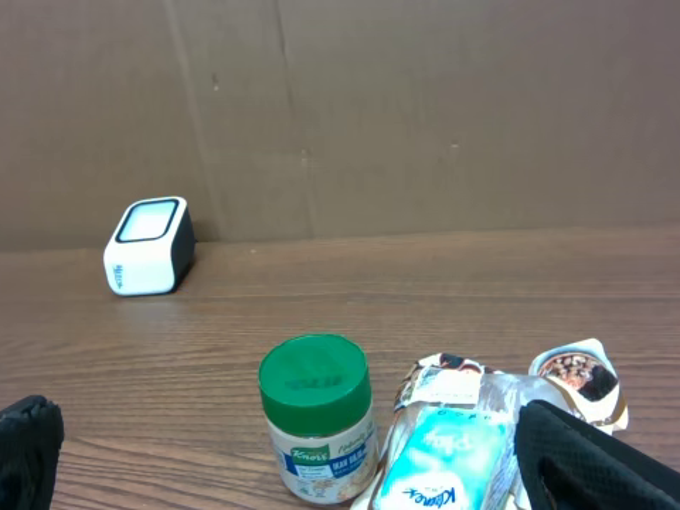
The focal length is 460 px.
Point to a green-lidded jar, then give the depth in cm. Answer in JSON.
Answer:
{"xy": [316, 415], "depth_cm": 24.3}

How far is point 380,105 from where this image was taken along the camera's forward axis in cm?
57.0

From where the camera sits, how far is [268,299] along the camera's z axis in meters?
0.514

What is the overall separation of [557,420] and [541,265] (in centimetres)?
46.6

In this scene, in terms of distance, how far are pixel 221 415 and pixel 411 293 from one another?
0.233 meters

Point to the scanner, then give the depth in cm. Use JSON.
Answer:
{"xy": [149, 245], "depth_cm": 53.9}

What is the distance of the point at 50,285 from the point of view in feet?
2.038

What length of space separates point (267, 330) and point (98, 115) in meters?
0.435

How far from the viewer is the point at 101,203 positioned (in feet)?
2.318

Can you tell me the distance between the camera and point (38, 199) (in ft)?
2.393

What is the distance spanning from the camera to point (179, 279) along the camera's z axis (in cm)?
58.4

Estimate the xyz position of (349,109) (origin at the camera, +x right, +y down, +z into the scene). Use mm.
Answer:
(10, -182, 578)

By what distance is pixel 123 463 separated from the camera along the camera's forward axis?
32.0cm

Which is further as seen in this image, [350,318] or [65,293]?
[65,293]

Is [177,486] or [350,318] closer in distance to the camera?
[177,486]

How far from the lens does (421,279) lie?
0.516 meters

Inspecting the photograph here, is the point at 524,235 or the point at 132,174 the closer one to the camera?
the point at 524,235

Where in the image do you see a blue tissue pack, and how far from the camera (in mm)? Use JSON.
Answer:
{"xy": [444, 461], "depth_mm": 226}

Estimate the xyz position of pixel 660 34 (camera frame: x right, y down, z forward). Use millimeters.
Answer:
(327, -226, 499)

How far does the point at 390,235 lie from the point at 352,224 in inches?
2.17
